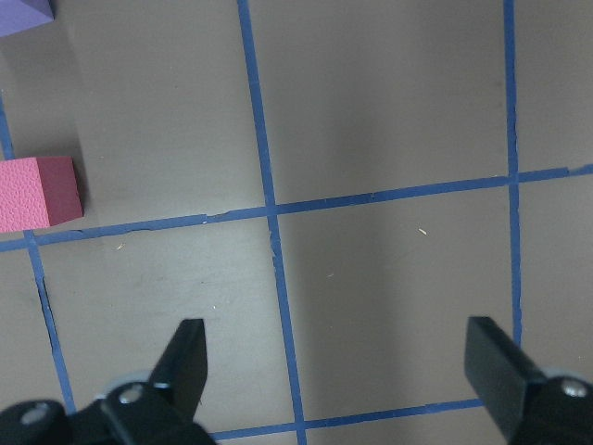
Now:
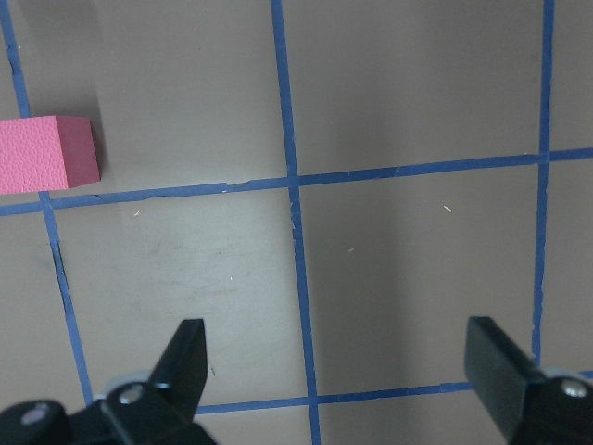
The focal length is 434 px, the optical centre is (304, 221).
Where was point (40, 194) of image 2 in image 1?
[24, 231]
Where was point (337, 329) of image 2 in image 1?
[321, 354]
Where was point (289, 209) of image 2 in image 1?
[269, 238]
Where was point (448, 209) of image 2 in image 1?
[424, 232]
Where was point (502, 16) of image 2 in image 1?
[465, 46]
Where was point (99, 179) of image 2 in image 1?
[82, 215]
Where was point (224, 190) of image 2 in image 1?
[204, 221]
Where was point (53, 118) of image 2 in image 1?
[33, 159]
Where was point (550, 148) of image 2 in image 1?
[519, 170]
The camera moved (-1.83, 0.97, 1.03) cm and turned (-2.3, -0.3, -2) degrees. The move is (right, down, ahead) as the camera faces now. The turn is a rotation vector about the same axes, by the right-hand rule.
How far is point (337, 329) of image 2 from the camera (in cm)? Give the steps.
Match in image 1: (321, 354)
Lens distortion: small
Without the rotation = (321, 354) rotated by (2.3, 0.3, 2) degrees = (319, 336)
Disparity in x = 319 - 337 = -18 px
Pixels from centre = 319 - 304 = 15 px
Depth = (focal length * move right - pixels from centre * move ahead) / disparity = (434 * (-1.83) - 15 * 1.03) / (-18) = (-794.22 - 15.45) / (-18) = -809.67 / (-18) = 45.0 cm
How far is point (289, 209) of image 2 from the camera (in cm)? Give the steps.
Match in image 1: (269, 238)
Lens distortion: small
Without the rotation = (269, 238) rotated by (2.3, 0.3, 2) degrees = (271, 219)
Disparity in x = 271 - 289 = -18 px
Pixels from centre = 271 - 304 = -33 px
Depth = (focal length * move right - pixels from centre * move ahead) / disparity = (434 * (-1.83) - (-33) * 1.03) / (-18) = (-794.22 - (-33.99)) / (-18) = -760.23 / (-18) = 42.2 cm
